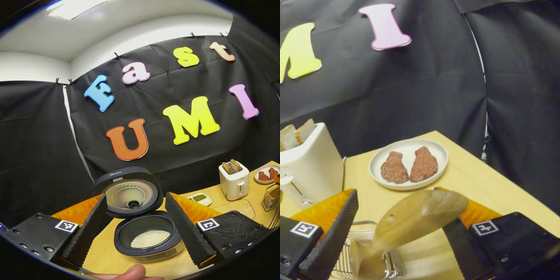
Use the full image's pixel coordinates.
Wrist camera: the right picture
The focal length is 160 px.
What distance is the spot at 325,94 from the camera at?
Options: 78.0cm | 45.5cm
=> 45.5cm
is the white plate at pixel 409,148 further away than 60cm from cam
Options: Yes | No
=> No
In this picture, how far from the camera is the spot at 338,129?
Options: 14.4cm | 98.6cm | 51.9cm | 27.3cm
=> 51.9cm
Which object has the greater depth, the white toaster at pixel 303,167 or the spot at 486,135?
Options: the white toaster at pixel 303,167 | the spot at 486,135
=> the spot at 486,135
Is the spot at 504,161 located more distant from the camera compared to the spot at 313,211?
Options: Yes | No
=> Yes
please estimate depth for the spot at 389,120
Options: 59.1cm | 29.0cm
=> 59.1cm
